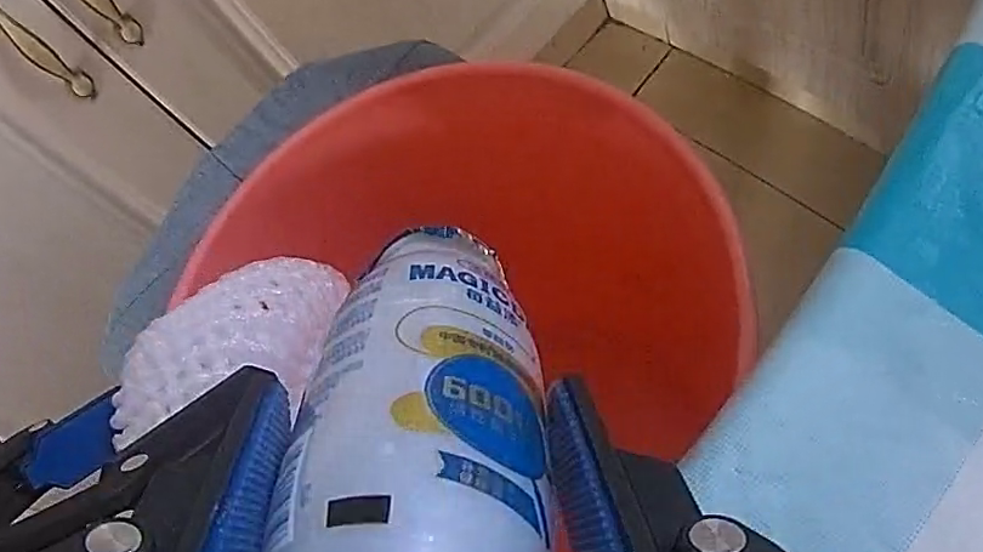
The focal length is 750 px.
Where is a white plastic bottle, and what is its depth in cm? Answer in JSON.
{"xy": [410, 530], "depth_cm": 8.6}
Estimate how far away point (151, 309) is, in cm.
36.5
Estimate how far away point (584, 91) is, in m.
0.260
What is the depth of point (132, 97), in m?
0.521
